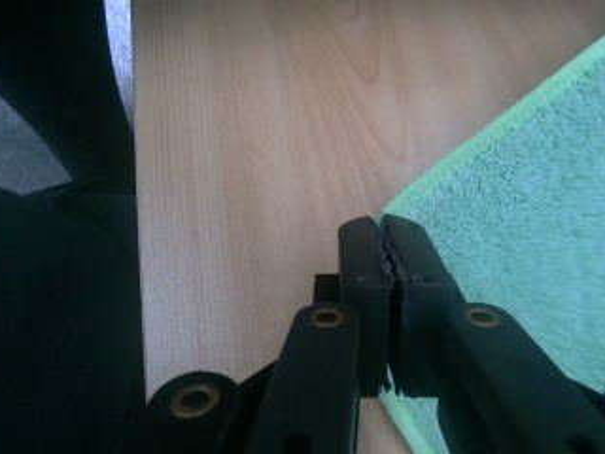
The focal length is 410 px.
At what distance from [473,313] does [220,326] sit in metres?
0.09

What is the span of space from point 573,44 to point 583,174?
0.226 ft

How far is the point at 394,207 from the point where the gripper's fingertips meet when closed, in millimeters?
28

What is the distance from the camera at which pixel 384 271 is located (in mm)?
81

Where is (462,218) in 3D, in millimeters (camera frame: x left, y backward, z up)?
(-53, -131, 3)

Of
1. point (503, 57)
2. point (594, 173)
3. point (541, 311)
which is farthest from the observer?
point (503, 57)

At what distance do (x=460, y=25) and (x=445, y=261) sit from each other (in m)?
0.12

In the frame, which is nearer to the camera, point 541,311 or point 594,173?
point 541,311

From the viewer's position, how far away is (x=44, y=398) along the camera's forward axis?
0.14 metres

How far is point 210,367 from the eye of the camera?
13.4 cm

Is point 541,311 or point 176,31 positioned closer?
point 541,311

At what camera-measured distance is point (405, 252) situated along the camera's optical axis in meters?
0.08

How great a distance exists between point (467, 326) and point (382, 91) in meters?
0.12

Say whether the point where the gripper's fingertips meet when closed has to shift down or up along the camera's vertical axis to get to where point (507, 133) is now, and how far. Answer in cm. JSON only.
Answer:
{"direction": "up", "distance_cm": 4.2}

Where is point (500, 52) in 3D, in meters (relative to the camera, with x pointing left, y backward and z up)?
(-0.085, -0.169, 0.076)

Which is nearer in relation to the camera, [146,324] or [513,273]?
[513,273]

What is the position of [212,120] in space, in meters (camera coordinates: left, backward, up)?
(0.036, -0.171, 0.043)

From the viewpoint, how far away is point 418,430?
0.328 ft

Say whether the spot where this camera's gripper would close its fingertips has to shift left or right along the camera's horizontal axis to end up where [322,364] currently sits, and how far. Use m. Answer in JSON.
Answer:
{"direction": "left", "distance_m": 0.017}

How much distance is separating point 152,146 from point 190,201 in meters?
0.03

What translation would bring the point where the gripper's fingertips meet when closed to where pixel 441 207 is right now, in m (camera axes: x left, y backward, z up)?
(-0.027, -0.023, 0.013)

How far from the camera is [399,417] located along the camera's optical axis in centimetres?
10.4

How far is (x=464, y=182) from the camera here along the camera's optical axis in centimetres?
13.8

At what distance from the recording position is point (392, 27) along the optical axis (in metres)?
0.18

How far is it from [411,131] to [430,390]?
110mm

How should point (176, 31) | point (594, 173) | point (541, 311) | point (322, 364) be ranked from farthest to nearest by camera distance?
point (176, 31), point (594, 173), point (541, 311), point (322, 364)

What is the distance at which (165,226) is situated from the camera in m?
0.15
